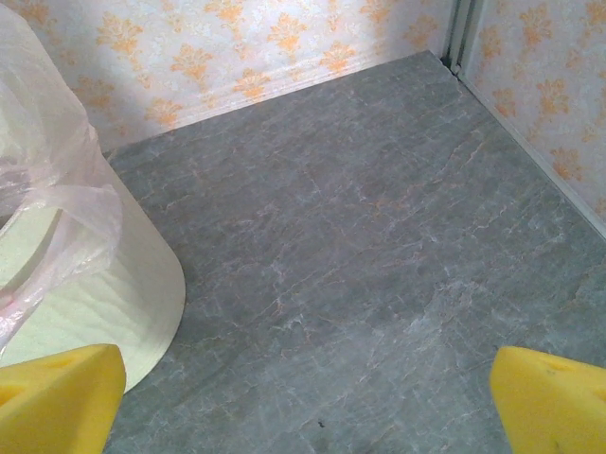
The spot at (235, 434) and the pinkish bag near (66, 189) are 268 mm apart.
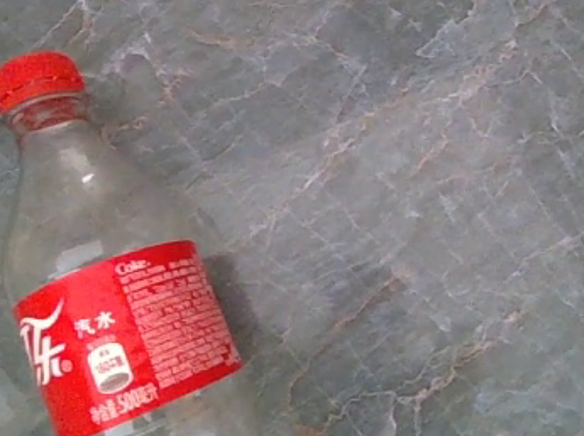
The spot at (195, 117) and the red-labelled bottle near (124, 350) are 106 mm apart.
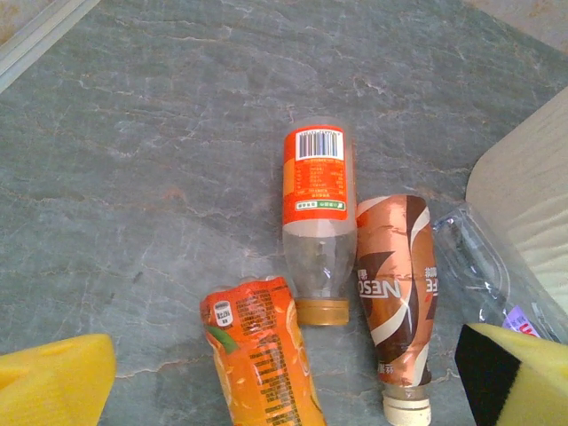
The orange bottle near (262, 355) and the orange-labelled bottle near (317, 222) are 97 mm apart.
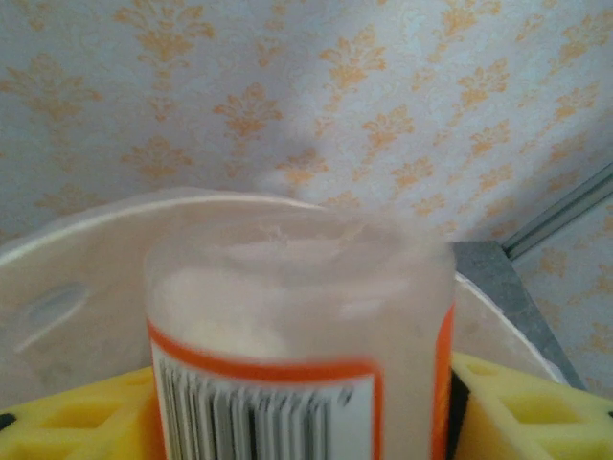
The barcode near (230, 426) and the spot at (481, 321) are 154 mm apart.
